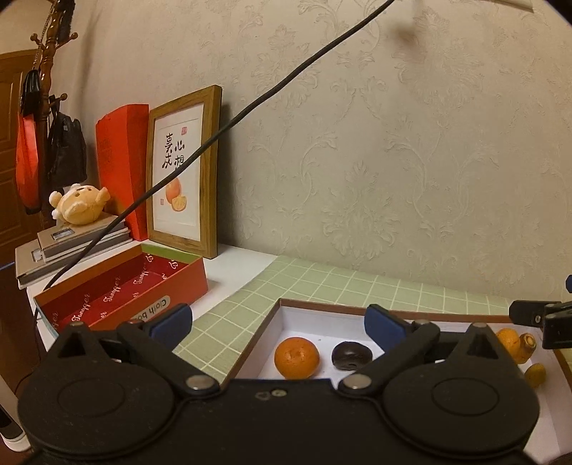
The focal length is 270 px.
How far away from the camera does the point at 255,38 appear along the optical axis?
41.3cm

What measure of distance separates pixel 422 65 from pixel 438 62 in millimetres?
29

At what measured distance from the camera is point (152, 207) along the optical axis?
0.629 m

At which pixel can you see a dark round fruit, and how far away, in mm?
(351,355), 234 mm

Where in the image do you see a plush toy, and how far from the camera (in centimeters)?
(79,207), 56.8 centimeters

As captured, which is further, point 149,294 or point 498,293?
point 498,293

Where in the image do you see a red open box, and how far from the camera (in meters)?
[122,290], 0.413 meters

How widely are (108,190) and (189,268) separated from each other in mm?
537

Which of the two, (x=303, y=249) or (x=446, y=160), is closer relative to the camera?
(x=446, y=160)

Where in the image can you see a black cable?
[250,107]

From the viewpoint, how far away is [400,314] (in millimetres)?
260

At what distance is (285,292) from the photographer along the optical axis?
394 mm

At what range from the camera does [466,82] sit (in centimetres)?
26.9

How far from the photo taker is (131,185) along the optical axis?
1.993 feet

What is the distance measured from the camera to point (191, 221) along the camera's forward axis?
54.5 centimetres

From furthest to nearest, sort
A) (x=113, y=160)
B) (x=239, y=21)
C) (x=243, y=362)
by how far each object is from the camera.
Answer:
(x=113, y=160)
(x=239, y=21)
(x=243, y=362)

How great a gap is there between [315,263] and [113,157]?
0.618 m

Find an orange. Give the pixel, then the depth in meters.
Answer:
(297, 358), 0.231 meters

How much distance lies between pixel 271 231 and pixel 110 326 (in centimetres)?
36.6

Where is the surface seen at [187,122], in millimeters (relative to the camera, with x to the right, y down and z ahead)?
(-202, -260, 508)

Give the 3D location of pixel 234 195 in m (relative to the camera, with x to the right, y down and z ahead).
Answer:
(-0.101, -0.103, 0.567)

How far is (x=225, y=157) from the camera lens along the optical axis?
0.547m
